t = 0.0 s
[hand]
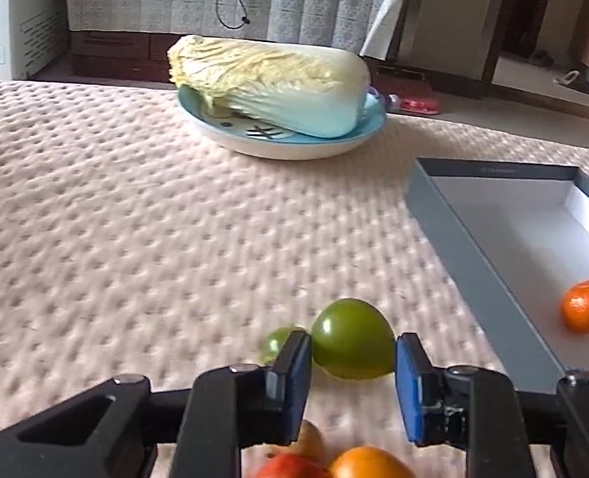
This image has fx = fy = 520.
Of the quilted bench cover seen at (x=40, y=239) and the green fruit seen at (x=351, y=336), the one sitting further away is the quilted bench cover.
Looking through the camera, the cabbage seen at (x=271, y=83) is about 45.8 cm away.
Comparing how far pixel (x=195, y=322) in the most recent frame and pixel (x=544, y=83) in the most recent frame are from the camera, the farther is pixel (x=544, y=83) in the most recent frame.
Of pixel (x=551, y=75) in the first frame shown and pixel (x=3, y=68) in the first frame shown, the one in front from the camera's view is pixel (x=3, y=68) in the first frame shown.
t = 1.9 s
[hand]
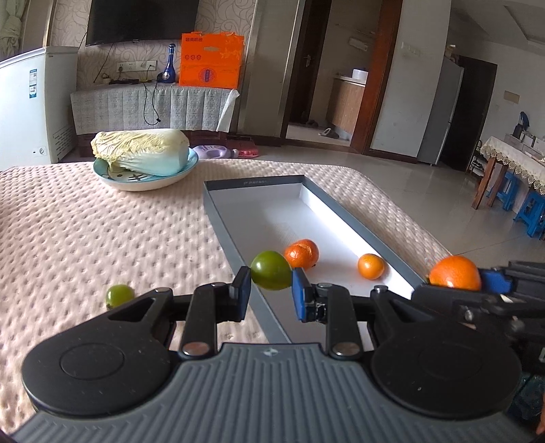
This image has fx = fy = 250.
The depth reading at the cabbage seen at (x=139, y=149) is 38.1 cm.
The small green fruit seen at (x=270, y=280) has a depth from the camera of 15.0 cm.
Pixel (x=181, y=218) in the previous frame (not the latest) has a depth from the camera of 37.3 cm.
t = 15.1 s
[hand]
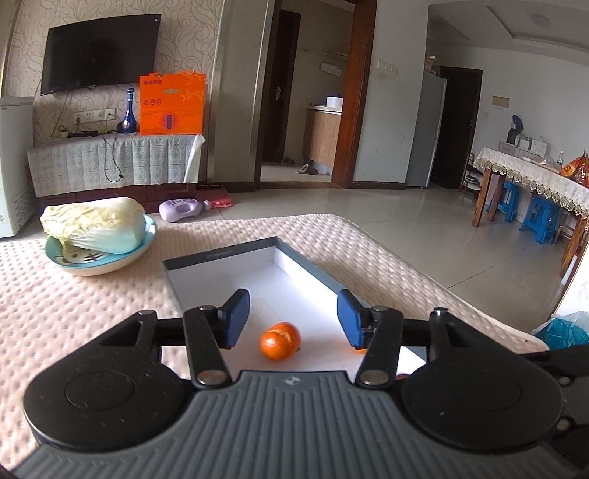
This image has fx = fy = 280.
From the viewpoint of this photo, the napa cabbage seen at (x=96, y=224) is 32.6 cm away.
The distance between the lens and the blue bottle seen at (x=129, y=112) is 148.9 cm.
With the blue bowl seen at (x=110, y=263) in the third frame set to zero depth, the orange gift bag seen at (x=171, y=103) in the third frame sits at 106.5 cm.
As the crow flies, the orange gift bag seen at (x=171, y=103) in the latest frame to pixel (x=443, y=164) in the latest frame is 369.9 cm.
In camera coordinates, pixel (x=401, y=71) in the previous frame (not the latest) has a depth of 211.3 cm.
